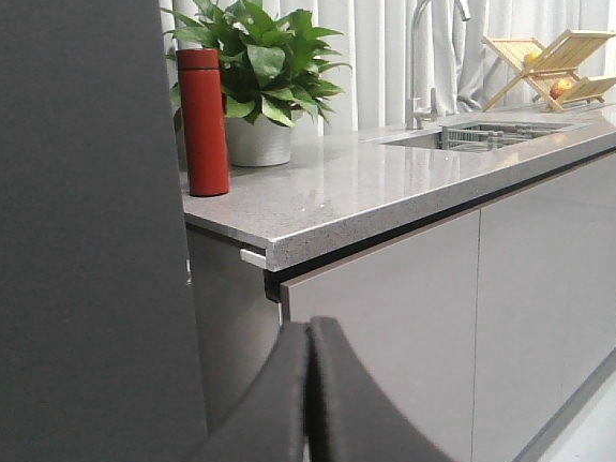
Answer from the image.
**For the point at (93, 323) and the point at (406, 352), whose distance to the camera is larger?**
The more distant is the point at (406, 352).

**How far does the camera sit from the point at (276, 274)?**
It's roughly 73.3cm from the lens.

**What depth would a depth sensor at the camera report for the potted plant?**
I'd say 102.3cm.

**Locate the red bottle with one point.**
(203, 122)

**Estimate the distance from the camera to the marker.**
I can't tell, because I don't see any marker.

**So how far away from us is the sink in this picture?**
Estimated at 179.1cm.

